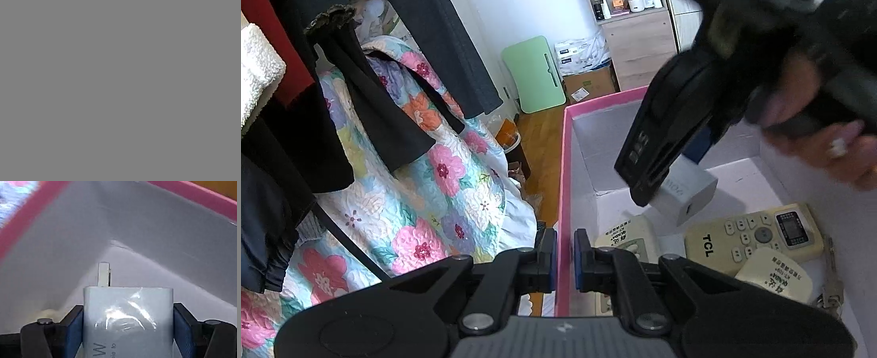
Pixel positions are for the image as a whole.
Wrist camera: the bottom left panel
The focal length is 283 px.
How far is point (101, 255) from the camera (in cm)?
24.0
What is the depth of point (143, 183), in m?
0.15
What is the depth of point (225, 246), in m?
0.15
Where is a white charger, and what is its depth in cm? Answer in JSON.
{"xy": [129, 337], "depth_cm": 12.5}
